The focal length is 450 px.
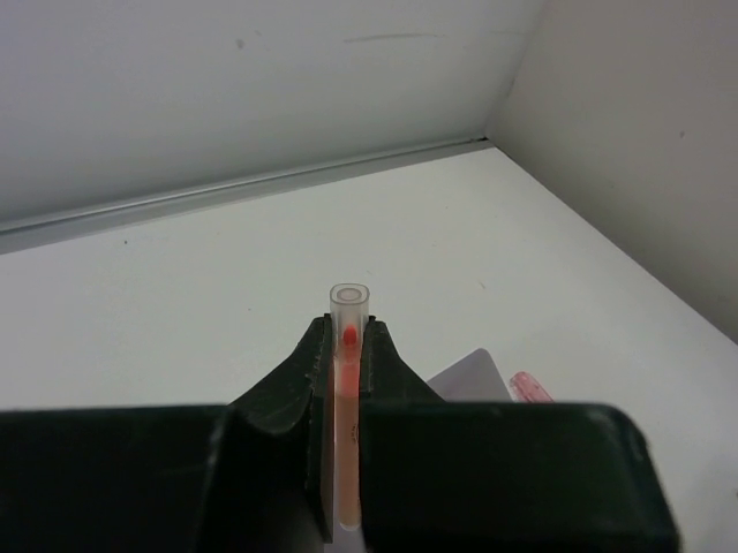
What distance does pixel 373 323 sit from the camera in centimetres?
14.3

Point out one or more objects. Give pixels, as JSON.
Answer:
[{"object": "thin orange pen", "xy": [347, 393]}]

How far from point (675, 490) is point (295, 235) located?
1.410ft

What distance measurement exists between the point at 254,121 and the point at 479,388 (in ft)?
1.28

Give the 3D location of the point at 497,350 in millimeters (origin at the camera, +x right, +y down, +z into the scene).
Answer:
(125, 74, 452)

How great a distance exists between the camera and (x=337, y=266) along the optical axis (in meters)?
0.47

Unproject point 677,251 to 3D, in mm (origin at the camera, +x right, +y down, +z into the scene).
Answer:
(448, -37, 658)

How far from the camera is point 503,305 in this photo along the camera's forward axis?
19.60 inches

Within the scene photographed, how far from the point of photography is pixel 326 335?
128 mm

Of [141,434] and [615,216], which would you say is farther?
[615,216]

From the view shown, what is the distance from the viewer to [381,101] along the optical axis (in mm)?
616

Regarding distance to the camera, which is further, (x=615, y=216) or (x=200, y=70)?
(x=615, y=216)

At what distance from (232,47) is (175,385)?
0.32 metres

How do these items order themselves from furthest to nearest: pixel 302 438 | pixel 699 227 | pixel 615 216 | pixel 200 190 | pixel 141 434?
pixel 615 216 → pixel 699 227 → pixel 200 190 → pixel 302 438 → pixel 141 434

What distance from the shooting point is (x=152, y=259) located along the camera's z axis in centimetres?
40.9

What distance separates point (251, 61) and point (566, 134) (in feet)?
1.68

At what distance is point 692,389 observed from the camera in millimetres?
489

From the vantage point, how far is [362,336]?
137 millimetres
